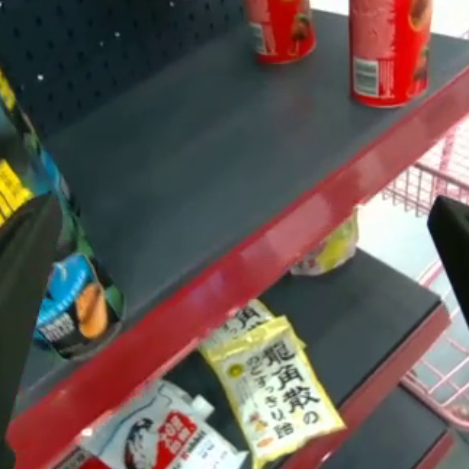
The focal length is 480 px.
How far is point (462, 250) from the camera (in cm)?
11.0
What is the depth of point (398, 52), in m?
0.382
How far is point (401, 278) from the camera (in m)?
0.793
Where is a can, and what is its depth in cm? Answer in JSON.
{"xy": [389, 68], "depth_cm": 39.4}
